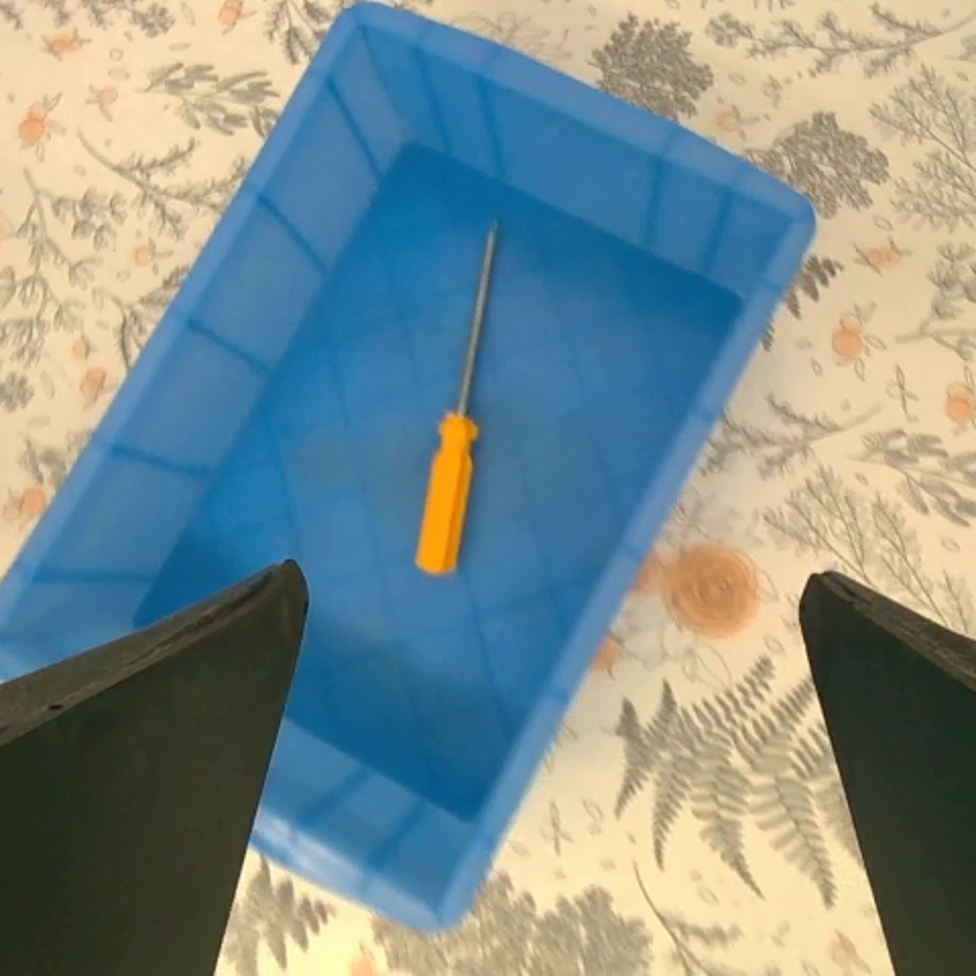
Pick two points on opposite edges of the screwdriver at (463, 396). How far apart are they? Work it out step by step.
True size ≈ 16.1 cm
Edges: (435, 575), (489, 231)
Size in pixels = √((489 − 435)² + (575 − 231)²) = 348 px
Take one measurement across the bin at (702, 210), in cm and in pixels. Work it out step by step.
True size ≈ 19.8 cm
Edges: (156, 329), (634, 575)
Size in pixels = √((634 − 156)² + (575 − 329)²) = 538 px
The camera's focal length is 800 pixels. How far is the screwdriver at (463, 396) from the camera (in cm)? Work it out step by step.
Distance from the camera = focal length × true size ÷ size in pixels = 800 × 16.1 ÷ 348 = 37.0 cm
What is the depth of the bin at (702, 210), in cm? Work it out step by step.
Distance from the camera = focal length × true size ÷ size in pixels = 800 × 19.8 ÷ 538 = 29.4 cm
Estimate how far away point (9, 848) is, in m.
0.071
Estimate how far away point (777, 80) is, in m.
0.382
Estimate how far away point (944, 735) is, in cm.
9.5
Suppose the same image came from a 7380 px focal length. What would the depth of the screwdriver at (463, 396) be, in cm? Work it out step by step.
Distance from the camera = focal length × true size ÷ size in pixels = 7380 × 16.1 ÷ 348 = 341.4 cm
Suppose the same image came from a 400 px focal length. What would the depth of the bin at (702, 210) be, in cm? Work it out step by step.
Distance from the camera = focal length × true size ÷ size in pixels = 400 × 19.8 ÷ 538 = 14.7 cm
